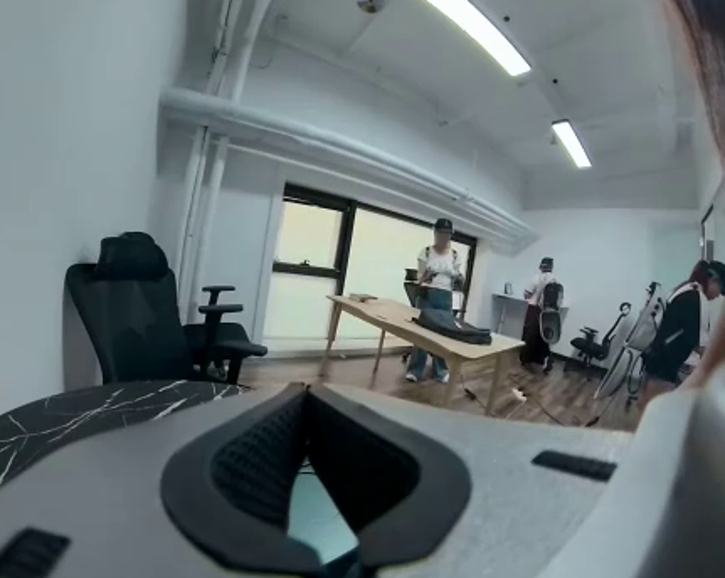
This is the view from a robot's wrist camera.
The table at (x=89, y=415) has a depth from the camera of 28.3 cm.
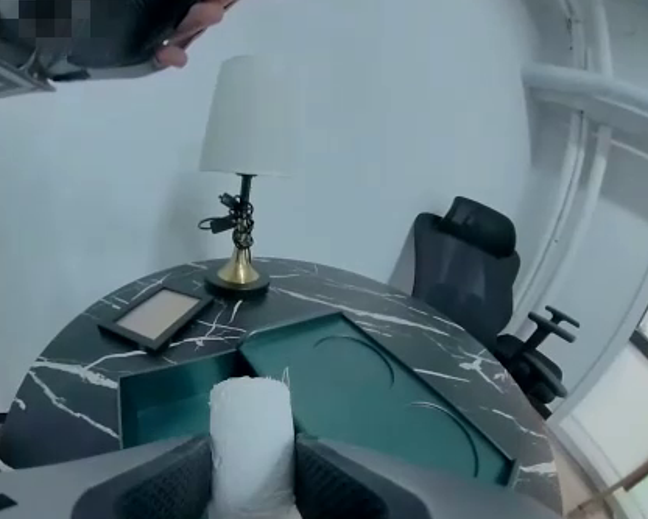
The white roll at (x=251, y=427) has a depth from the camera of 7.8 cm.
